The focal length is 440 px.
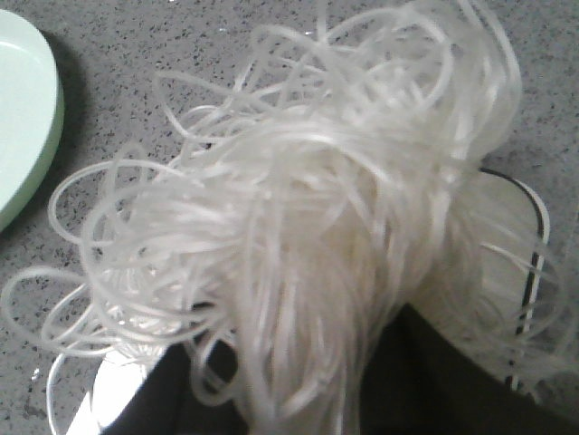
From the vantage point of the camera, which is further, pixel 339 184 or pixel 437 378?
pixel 339 184

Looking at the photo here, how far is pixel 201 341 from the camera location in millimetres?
90

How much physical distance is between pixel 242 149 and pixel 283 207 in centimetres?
2.7

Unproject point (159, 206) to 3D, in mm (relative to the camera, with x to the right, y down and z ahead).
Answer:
(-35, 0, 123)

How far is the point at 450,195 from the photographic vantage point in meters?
0.11

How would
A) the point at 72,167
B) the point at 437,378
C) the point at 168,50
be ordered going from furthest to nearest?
1. the point at 168,50
2. the point at 72,167
3. the point at 437,378

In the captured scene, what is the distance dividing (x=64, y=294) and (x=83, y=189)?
0.06 meters

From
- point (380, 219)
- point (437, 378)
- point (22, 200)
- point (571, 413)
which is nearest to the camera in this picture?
point (437, 378)

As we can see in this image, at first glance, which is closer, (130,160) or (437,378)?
(437,378)

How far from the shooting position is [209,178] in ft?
0.39

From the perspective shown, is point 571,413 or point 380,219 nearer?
point 380,219

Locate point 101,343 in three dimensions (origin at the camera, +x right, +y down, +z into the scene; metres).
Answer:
(-0.084, 0.062, 0.205)

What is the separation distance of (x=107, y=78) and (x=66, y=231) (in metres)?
0.10

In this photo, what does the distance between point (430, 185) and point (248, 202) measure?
4.5cm

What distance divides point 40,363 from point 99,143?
115mm

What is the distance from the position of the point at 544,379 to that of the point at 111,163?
0.22 metres

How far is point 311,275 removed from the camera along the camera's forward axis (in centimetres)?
9.4

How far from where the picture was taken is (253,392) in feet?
0.28

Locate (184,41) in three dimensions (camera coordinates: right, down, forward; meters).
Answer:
(-0.061, -0.098, 0.267)

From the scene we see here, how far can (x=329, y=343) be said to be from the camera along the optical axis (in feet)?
0.29

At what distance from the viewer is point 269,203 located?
10.5 centimetres

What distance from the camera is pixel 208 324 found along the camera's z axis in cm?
9.3

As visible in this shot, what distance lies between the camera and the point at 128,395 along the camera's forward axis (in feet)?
0.53
